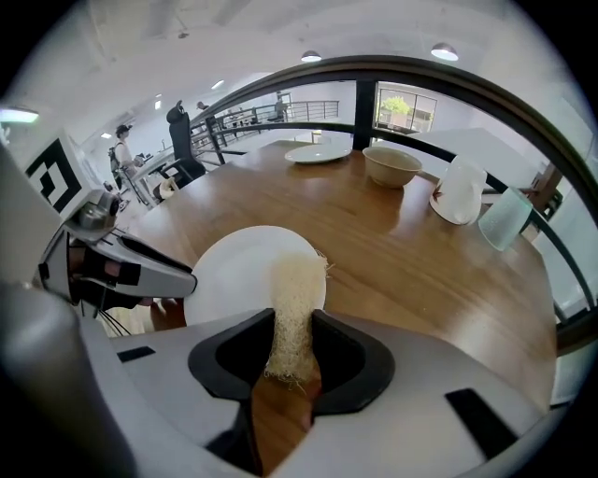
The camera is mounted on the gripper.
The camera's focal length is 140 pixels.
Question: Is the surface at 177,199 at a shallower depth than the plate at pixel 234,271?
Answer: No

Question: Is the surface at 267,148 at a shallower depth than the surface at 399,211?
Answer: No

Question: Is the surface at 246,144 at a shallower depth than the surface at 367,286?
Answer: No

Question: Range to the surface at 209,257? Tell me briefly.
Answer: Close to 15.9 cm.

